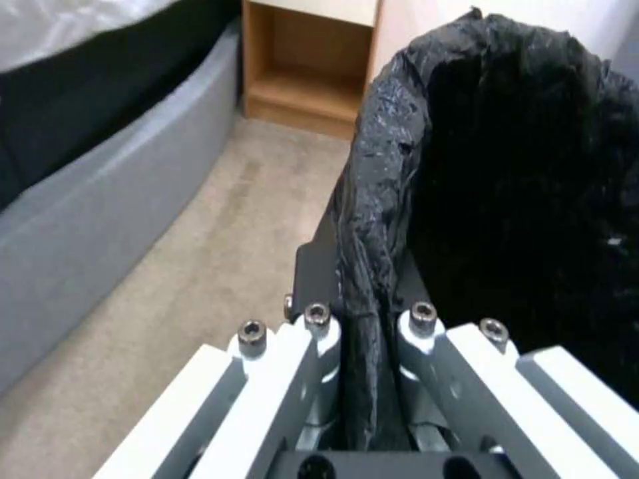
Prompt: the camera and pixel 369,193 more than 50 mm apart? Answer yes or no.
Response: Yes.

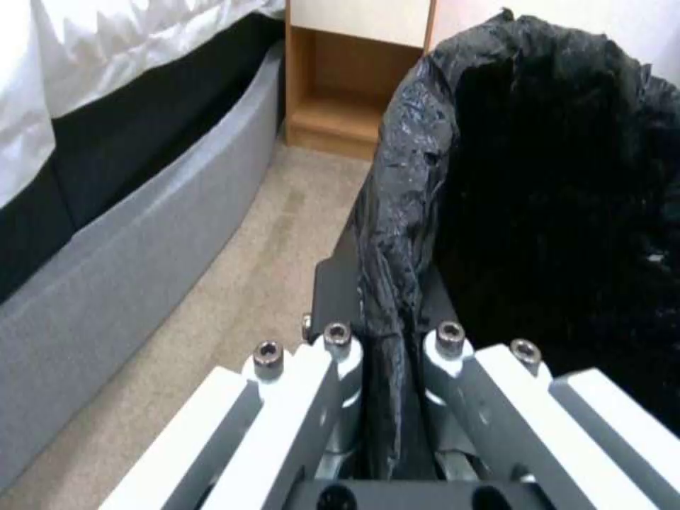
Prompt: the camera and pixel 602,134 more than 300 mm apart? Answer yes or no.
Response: No.

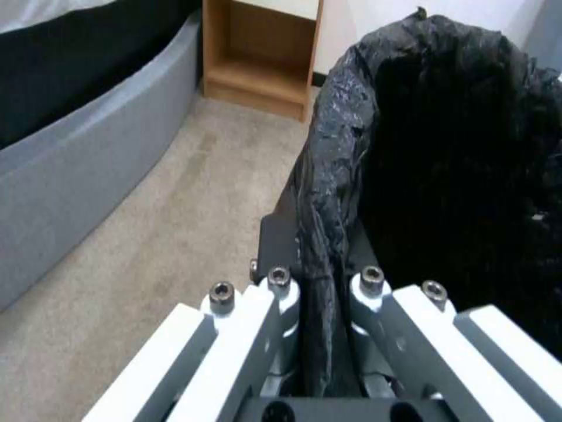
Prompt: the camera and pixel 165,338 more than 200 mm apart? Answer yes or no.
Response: No.

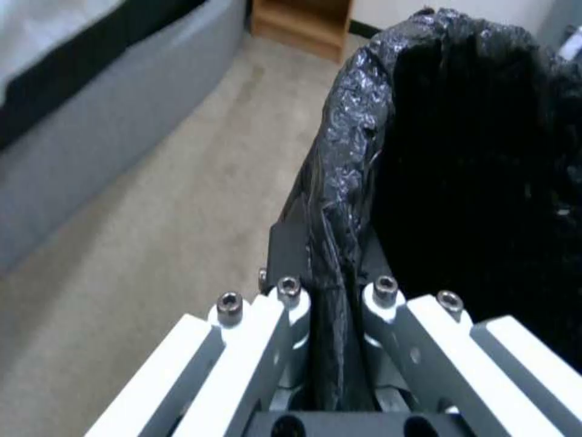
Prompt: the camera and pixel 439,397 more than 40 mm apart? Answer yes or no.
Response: Yes.

